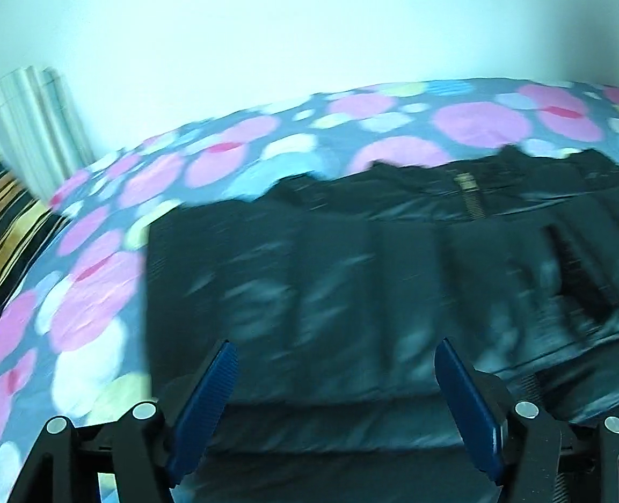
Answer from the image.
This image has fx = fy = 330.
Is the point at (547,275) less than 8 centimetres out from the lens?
no
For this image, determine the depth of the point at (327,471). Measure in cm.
Roughly 14.4 centimetres.
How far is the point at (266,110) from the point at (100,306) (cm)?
Looks like 50.3 centimetres.
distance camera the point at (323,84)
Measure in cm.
It's roughly 65.2 centimetres from the lens.
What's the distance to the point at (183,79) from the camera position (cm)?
Close to 68.7 centimetres.
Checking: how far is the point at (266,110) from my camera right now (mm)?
That's 653 millimetres.
